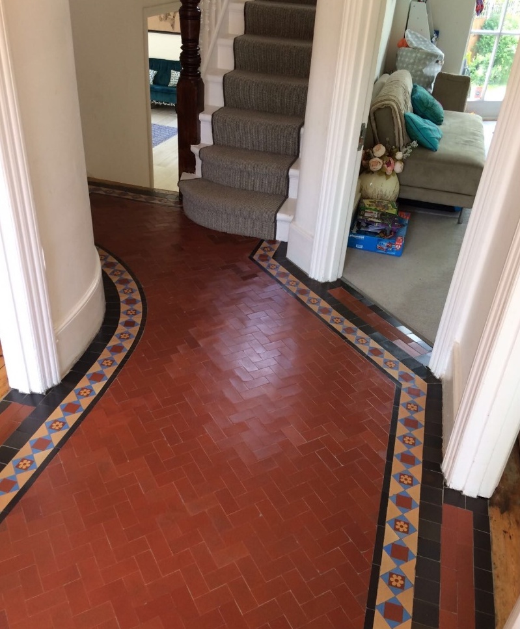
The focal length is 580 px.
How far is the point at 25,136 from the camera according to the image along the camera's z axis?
2508mm

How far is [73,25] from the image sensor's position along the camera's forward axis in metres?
5.30

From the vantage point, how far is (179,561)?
2256mm

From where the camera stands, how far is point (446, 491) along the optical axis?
2643 millimetres

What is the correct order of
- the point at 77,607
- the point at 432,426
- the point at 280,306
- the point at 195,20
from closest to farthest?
1. the point at 77,607
2. the point at 432,426
3. the point at 280,306
4. the point at 195,20

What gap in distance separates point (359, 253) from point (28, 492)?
10.2 feet

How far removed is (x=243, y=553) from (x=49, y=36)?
2353 mm

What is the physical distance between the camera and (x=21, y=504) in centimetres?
242

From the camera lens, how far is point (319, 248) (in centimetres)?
405

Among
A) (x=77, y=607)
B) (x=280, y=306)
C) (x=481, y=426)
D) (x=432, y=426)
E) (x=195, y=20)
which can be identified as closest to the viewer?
(x=77, y=607)

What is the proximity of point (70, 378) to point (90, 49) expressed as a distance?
3.75 metres

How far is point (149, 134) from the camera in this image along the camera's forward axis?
6.37 metres

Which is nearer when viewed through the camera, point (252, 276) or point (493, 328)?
point (493, 328)

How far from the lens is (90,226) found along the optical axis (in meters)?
3.39

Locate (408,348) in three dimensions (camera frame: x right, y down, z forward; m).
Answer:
(0.91, 0.21, 3.57)

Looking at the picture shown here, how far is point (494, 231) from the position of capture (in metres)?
2.73

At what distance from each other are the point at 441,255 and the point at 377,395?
6.79 ft

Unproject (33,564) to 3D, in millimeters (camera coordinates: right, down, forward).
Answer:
(-857, 946, 2205)

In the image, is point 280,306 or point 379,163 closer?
point 280,306

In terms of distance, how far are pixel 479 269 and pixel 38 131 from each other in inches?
85.7

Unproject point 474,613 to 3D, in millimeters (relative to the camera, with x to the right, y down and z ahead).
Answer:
(796, 1113, 2166)

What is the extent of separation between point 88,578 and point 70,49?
7.86ft
